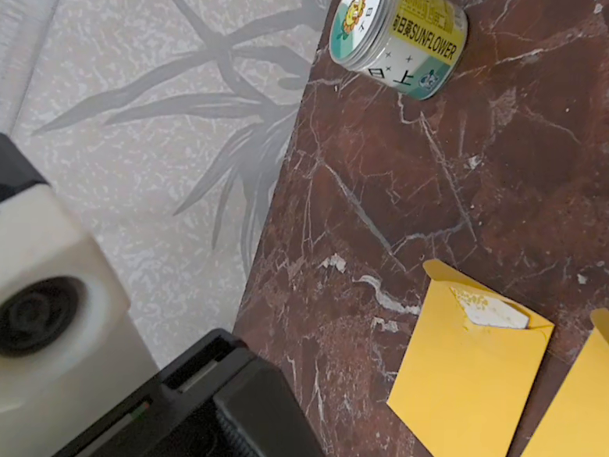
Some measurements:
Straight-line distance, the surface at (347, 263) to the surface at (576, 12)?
Around 10.9 inches
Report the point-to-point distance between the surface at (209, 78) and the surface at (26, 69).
Around 8.8 inches
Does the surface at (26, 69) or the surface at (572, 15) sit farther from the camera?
The surface at (26, 69)
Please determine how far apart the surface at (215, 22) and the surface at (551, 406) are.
Around 24.0 inches
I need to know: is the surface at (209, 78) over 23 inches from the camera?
Yes
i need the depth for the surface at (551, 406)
Around 11.3 inches
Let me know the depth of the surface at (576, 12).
Around 13.1 inches
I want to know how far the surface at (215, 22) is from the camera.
Around 28.0 inches
